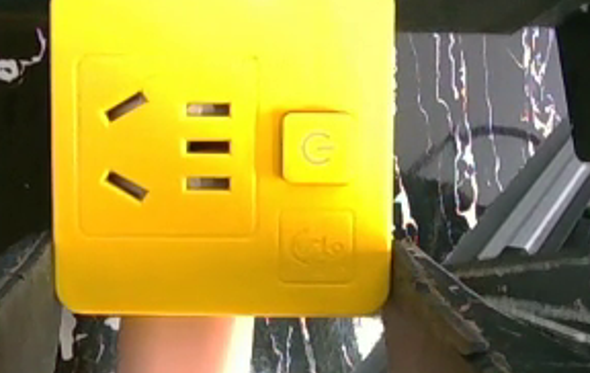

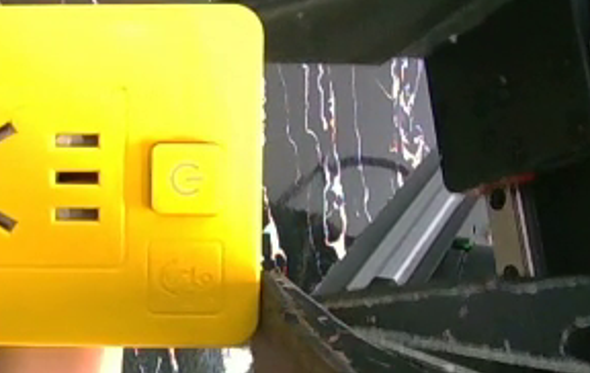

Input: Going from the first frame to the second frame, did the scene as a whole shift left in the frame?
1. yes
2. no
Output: 1
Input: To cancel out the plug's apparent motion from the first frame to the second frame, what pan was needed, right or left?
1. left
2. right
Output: 1
